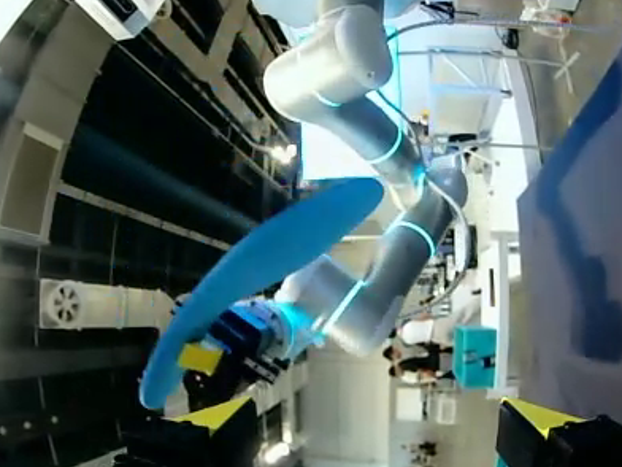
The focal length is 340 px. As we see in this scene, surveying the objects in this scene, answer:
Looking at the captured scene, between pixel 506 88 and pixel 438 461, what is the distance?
708.4 centimetres

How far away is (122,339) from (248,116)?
163.71 inches

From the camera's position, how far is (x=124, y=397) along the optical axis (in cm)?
394.1

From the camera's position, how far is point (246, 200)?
6410mm

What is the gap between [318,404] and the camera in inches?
269.07

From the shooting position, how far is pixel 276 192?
23.848ft

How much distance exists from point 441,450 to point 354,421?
205.0cm

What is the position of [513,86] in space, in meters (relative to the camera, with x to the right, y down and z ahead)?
(1.786, -1.458, 2.516)

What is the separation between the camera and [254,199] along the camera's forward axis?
21.682 ft

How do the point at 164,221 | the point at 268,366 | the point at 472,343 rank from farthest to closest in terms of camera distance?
the point at 164,221 → the point at 472,343 → the point at 268,366

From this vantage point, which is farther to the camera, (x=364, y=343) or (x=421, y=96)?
(x=421, y=96)

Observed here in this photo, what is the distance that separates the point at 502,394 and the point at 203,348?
1.49 m

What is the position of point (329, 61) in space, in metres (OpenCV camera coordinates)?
(0.014, -0.233, 0.412)

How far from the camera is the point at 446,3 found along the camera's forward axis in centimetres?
231.1

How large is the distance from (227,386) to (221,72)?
5.50 m

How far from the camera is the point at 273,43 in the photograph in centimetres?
569.5

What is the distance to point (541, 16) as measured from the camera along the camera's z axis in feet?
5.04

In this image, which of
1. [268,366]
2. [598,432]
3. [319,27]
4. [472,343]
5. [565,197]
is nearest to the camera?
[598,432]

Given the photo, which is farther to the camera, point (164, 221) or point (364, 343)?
point (164, 221)

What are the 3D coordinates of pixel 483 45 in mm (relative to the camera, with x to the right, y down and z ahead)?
(1689, -2101, 2850)

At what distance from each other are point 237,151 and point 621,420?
6.12 meters

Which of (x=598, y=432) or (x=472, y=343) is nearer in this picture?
(x=598, y=432)

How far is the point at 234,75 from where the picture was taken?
16.914 feet
